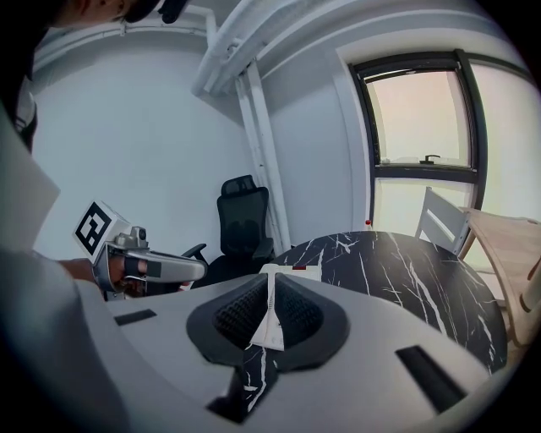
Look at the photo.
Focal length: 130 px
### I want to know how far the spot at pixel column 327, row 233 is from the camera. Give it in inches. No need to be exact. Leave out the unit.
43

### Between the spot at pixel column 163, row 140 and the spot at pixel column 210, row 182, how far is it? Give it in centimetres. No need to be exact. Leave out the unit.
57

